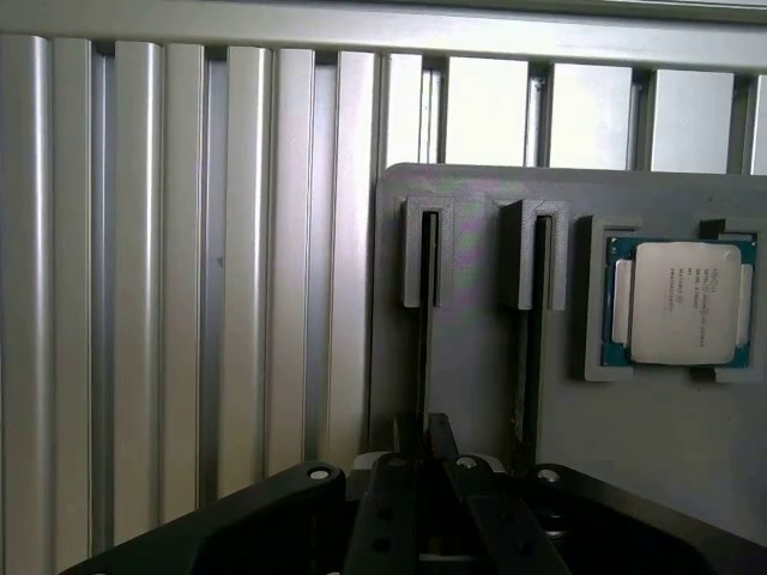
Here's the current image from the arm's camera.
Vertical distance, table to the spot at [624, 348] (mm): 18
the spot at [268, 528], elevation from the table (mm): 89
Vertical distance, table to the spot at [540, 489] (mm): 82
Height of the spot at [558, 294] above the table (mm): 31
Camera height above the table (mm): 177
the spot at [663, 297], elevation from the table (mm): 20
